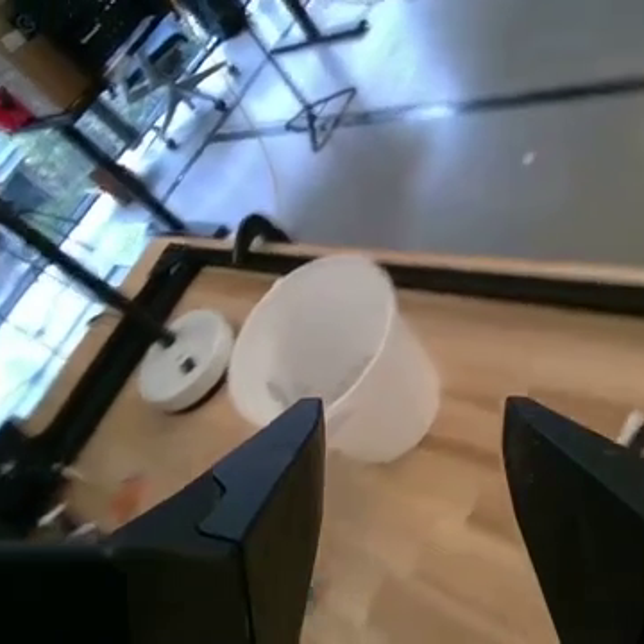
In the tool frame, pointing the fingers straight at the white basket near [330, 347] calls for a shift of 45mm left and 144mm down.
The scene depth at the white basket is 509mm.
